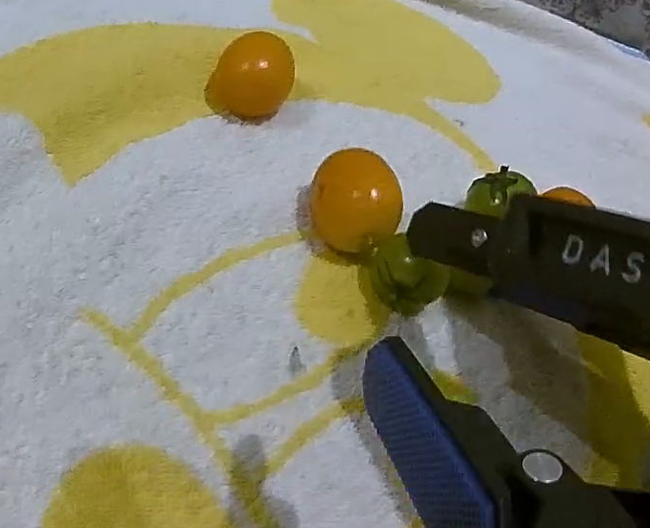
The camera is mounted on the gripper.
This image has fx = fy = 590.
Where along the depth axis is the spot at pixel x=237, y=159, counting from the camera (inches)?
9.5 in or so.
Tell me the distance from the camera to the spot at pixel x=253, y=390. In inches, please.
That's 7.1 in.
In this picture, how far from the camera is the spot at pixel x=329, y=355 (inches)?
It's roughly 7.9 in from the lens.
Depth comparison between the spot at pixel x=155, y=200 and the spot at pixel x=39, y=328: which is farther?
That's the spot at pixel x=155, y=200.
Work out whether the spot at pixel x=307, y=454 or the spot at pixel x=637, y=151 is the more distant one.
the spot at pixel x=637, y=151
